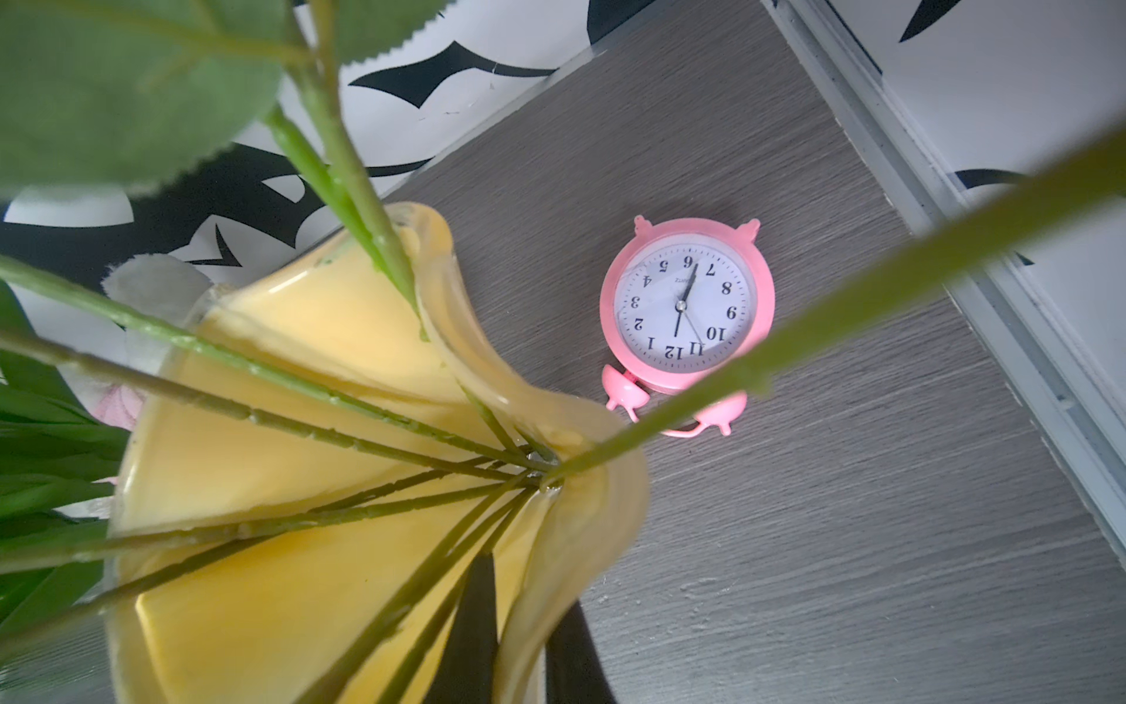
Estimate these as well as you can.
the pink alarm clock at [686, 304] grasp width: 0.103 metres.
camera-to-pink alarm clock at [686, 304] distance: 0.261 metres.
